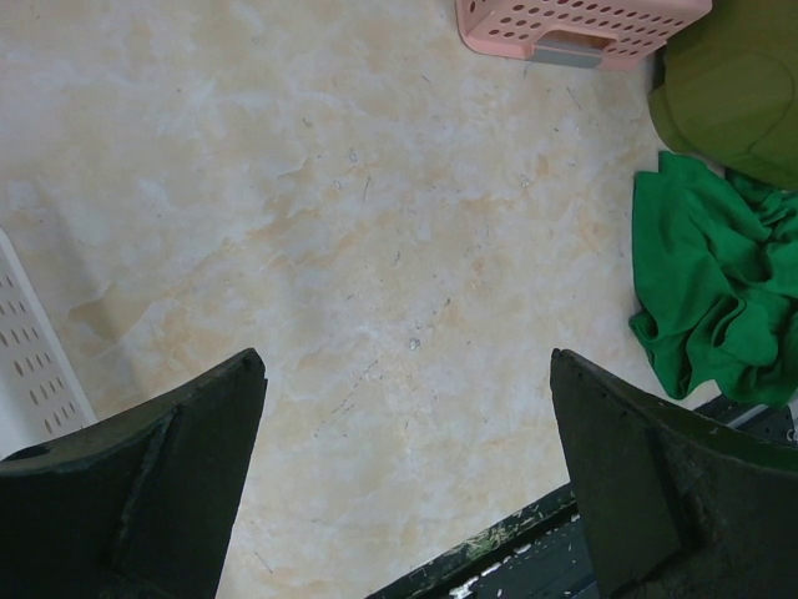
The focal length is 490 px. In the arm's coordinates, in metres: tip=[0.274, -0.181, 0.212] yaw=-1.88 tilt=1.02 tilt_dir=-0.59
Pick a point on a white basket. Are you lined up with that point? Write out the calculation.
White basket: pixel (45, 406)
Going straight down, the gripper lands at: (293, 353)
Error right in the image ≈ -0.127 m
Error up in the image ≈ -0.023 m
Image right, in the arm's axes = (cos(yaw), sin(yaw)) = (cos(-1.88), sin(-1.88)) = (-0.304, -0.953)
Image up, in the arm's axes = (-sin(yaw), cos(yaw)) = (0.953, -0.304)
Move = error right × image right + error up × image up = -0.127 × (-0.304, -0.953) + (-0.023) × (0.953, -0.304) = (0.017, 0.128) m
Goal = tip + move = (0.274, -0.181) + (0.017, 0.128) = (0.291, -0.053) m
Length of the move = √(0.017² + 0.128²) = 0.129 m
Lined up (within 0.02 m)? 0.129 ≥ 0.02, so no
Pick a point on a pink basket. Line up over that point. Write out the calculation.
Pink basket: pixel (607, 34)
Going straight down, the gripper lands at: (293, 353)
Error right in the image ≈ 0.252 m
Error up in the image ≈ 0.268 m
Image right, in the arm's axes = (cos(yaw), sin(yaw)) = (cos(-1.88), sin(-1.88)) = (-0.304, -0.953)
Image up, in the arm's axes = (-sin(yaw), cos(yaw)) = (0.953, -0.304)
Move = error right × image right + error up × image up = 0.252 × (-0.304, -0.953) + 0.268 × (0.953, -0.304) = (0.179, -0.322) m
Goal = tip + move = (0.274, -0.181) + (0.179, -0.322) = (0.453, -0.503) m
Length of the move = √(0.179² + (-0.322)²) = 0.368 m
Lined up before the move (within 0.02 m)? 0.368 ≥ 0.02, so no
